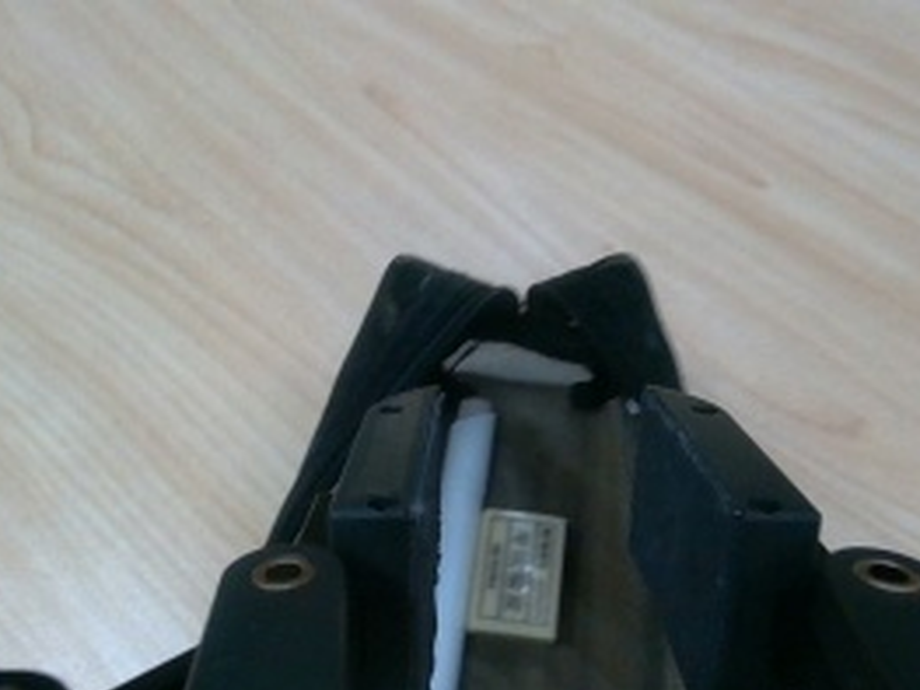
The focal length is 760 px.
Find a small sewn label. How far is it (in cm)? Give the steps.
Location: (519, 551)
Edges: (510, 636), (524, 511)
Apparent size = sqrt((524 - 510)**2 + (636 - 511)**2) = 126 px
Physical size ~ 3.3 cm
Depth = focal length * physical size / apparent size = 760 * 3.3 / 126 = 19.9 cm
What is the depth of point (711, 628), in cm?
7.7
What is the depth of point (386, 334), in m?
0.170
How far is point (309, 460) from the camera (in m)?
0.150
